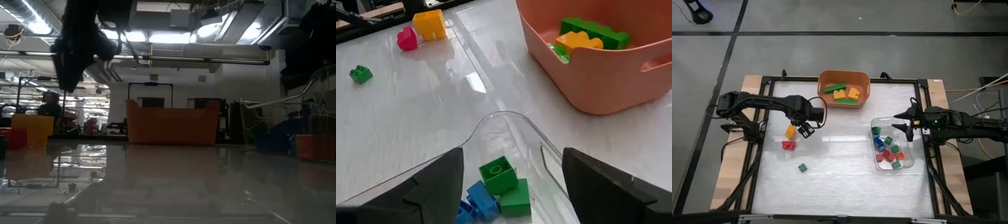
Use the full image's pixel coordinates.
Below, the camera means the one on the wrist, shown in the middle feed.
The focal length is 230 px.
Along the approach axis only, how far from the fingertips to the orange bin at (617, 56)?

Only counting the approach direction, the orange bin at (617, 56) is forward of the fingertip plane by 14.5 centimetres.

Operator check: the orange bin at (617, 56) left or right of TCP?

Relative to the gripper, the orange bin at (617, 56) is on the right.

